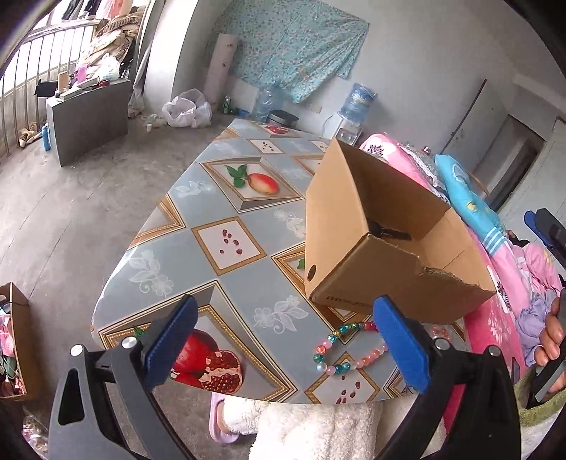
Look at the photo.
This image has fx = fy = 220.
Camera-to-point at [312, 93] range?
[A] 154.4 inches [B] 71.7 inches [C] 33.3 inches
B

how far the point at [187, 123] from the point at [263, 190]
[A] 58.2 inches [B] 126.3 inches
A

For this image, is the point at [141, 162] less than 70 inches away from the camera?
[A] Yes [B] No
A

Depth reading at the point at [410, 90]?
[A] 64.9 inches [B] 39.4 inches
A

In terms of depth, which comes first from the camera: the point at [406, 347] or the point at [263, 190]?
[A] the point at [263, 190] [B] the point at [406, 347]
B

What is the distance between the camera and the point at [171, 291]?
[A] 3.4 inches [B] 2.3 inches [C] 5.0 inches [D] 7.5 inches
D

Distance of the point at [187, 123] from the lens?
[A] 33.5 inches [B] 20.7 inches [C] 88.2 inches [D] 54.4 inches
D

